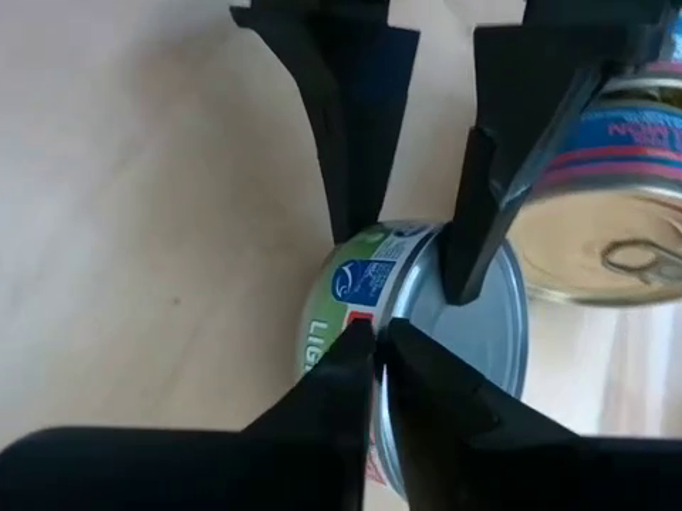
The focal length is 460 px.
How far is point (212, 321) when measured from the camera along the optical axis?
0.483 feet

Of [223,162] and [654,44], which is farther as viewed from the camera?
[223,162]

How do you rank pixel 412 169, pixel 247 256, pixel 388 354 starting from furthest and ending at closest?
pixel 412 169
pixel 247 256
pixel 388 354

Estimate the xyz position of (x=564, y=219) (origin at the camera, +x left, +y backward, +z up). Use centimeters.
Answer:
(-8.2, -17.3, 1.3)

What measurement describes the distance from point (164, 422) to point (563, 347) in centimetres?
18.6

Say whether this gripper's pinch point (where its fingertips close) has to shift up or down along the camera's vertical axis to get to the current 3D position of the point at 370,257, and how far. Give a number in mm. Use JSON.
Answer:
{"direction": "up", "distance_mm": 20}

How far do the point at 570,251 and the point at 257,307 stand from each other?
0.419 ft

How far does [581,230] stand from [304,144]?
0.110 metres

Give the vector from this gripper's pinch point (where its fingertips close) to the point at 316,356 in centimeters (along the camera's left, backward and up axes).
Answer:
(1.2, -1.1, -0.7)

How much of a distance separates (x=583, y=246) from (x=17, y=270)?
195mm

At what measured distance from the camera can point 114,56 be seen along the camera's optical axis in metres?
0.150

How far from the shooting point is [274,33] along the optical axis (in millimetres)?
119

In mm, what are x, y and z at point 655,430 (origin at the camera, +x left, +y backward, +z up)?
(-166, -247, -93)

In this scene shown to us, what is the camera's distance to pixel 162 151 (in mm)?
152

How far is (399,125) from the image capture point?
13.7 centimetres

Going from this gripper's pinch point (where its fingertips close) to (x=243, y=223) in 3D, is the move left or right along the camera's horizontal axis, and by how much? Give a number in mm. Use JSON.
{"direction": "left", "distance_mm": 40}

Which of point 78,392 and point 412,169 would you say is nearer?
point 78,392

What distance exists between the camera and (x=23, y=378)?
119mm

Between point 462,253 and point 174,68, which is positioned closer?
point 462,253

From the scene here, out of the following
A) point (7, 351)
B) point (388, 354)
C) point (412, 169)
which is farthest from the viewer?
point (412, 169)

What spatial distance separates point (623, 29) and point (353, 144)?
64 mm

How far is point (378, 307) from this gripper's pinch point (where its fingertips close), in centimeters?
0.9

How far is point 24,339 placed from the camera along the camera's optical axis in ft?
0.396

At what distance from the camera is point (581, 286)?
20.6 centimetres

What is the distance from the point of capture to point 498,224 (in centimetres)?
11.6

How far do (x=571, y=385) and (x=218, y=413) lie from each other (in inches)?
6.73

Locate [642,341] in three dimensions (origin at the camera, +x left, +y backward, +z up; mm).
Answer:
(-168, -261, -48)
